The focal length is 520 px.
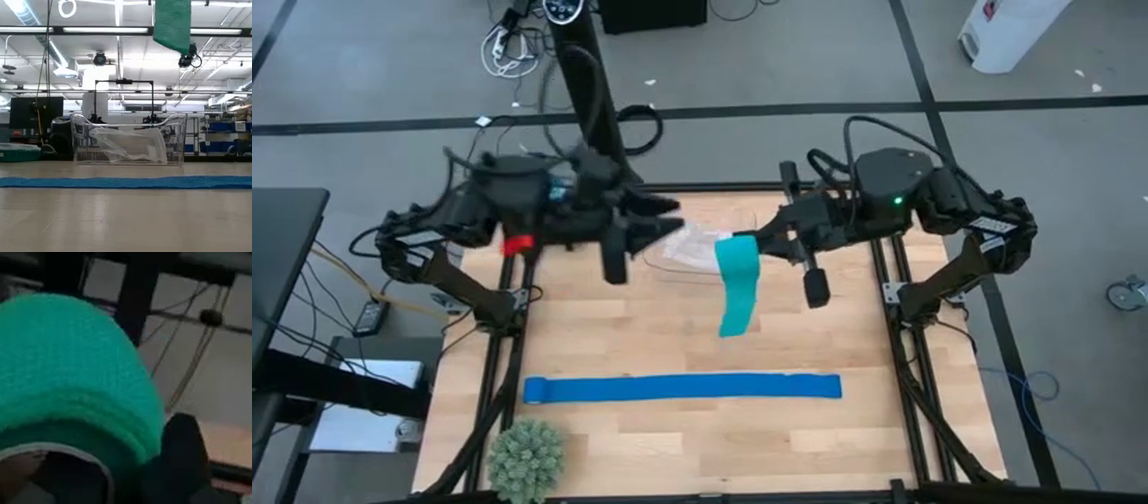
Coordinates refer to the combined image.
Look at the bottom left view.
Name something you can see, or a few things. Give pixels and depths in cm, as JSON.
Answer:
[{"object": "roll", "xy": [134, 450], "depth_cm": 8.5}]

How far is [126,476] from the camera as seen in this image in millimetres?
82

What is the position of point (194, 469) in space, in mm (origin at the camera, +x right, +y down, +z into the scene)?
(10, 14, 81)

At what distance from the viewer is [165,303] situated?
2.920m

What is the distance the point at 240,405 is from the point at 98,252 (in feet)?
5.031

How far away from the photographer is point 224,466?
2.741 ft

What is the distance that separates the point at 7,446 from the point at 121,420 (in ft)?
0.063

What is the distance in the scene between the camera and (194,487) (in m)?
0.075

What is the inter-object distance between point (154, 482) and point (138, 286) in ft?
1.782

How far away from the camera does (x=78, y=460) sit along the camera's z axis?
0.270 ft

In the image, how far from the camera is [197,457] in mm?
87

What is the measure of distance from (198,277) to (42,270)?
314mm

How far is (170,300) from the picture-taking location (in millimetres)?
2948

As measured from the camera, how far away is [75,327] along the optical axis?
10.2 cm

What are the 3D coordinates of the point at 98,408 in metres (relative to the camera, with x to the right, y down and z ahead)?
(-0.005, 0.005, 0.084)
